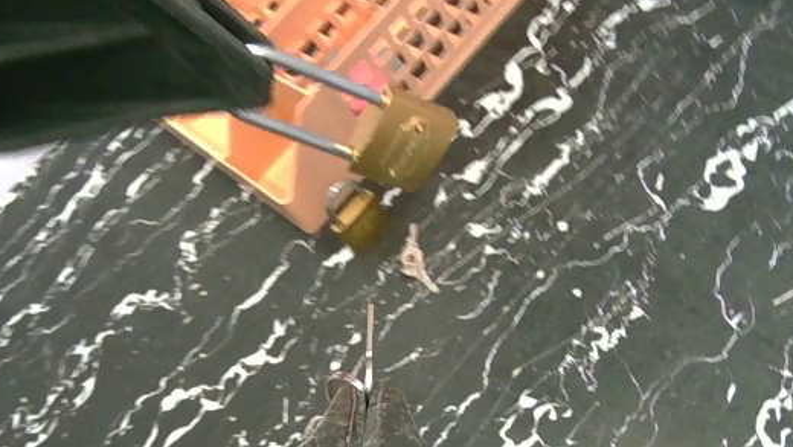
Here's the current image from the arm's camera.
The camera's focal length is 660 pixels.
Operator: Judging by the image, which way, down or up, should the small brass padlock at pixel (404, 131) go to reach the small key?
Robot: Down
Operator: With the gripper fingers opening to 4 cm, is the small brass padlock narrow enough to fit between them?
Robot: Yes
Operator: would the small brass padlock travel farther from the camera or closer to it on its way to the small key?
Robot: Farther
